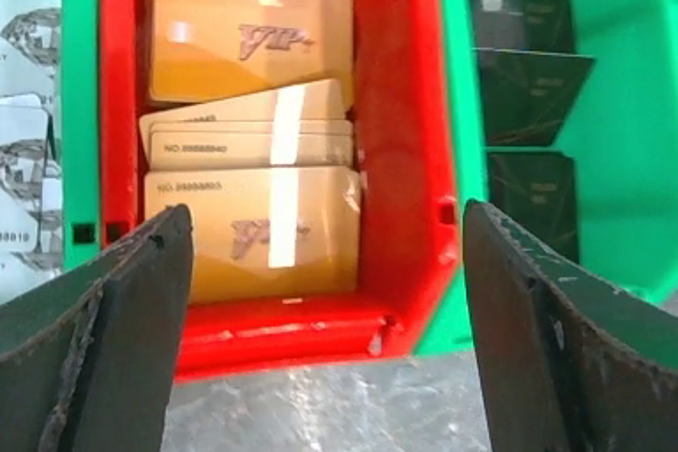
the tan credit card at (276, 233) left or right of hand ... left
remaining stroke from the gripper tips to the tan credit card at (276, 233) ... 7.2 centimeters
